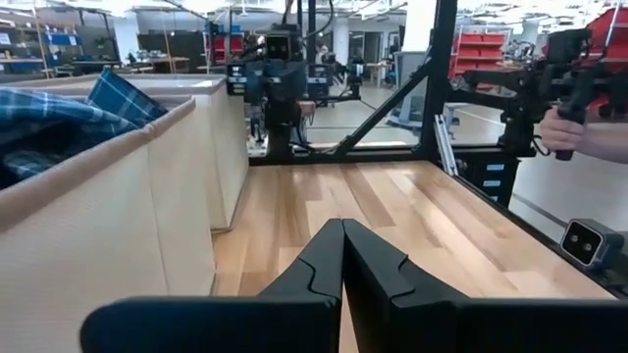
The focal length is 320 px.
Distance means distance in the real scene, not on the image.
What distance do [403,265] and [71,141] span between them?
0.803ft

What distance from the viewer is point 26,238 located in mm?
102

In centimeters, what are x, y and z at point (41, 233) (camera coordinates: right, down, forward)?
(-9.4, 1.9, 10.8)

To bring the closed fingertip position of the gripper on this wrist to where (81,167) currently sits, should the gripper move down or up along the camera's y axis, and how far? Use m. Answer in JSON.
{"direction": "up", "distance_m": 0.024}

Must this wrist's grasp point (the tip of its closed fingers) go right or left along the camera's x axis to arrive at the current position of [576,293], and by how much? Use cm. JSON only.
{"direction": "right", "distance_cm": 28.0}

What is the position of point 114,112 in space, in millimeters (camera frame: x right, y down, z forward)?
(-189, -63, 295)

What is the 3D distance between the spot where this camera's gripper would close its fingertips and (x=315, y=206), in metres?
0.444

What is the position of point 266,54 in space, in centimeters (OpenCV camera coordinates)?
(-8.8, -22.1, 56.1)

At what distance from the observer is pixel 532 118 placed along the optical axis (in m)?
0.761

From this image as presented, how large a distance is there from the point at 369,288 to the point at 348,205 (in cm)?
48.8

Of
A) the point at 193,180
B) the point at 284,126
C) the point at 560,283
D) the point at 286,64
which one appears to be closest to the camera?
the point at 193,180

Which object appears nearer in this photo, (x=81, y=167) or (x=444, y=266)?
(x=81, y=167)

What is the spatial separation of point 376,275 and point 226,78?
52.7 centimetres

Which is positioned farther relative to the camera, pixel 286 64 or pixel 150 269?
pixel 286 64

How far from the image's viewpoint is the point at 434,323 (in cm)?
4.4

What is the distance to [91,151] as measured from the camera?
136 millimetres

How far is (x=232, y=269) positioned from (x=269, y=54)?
37.3cm

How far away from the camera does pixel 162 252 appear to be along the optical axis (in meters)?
0.211

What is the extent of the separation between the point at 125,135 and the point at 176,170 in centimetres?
8.1

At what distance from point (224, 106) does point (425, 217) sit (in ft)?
1.202

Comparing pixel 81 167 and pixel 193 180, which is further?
pixel 193 180

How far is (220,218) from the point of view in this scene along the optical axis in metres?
0.465

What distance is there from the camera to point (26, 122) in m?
0.191

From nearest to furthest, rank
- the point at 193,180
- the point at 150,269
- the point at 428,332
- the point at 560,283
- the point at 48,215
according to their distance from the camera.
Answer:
the point at 428,332 → the point at 48,215 → the point at 150,269 → the point at 193,180 → the point at 560,283

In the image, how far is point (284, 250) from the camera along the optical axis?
42.7 centimetres

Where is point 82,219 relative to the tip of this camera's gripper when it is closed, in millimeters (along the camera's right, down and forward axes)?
(-107, -3, 21)

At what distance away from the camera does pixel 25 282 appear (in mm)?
101
